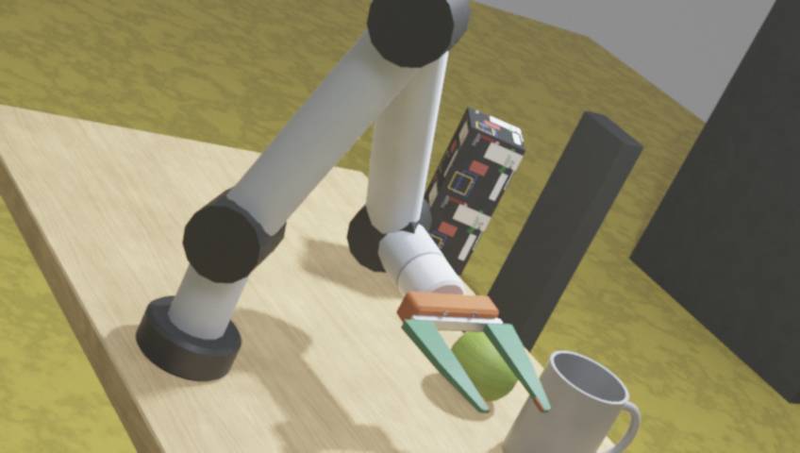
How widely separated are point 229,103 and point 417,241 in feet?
8.915

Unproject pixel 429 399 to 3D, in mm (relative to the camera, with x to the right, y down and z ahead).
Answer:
(30, 173, 1318)

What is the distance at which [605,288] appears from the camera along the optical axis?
3.895 m

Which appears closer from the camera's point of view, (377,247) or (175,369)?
(175,369)

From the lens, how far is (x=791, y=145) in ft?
12.505

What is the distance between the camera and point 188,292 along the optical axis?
1.145m

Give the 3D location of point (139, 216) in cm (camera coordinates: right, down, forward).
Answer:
(-27.6, -1.0, 139.7)

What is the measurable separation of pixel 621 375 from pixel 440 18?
247.6 centimetres

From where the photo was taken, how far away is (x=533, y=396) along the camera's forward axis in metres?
1.166

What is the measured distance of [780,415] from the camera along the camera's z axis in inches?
141.95

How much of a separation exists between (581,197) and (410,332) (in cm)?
154.2

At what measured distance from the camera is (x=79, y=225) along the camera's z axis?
4.337ft

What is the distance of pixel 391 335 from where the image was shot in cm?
140.8

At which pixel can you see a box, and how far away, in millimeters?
(471,184), 1492 millimeters

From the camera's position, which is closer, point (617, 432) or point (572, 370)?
point (572, 370)

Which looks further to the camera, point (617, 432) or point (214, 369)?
point (617, 432)

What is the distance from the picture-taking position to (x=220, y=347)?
1.156 metres

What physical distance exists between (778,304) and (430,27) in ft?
9.777
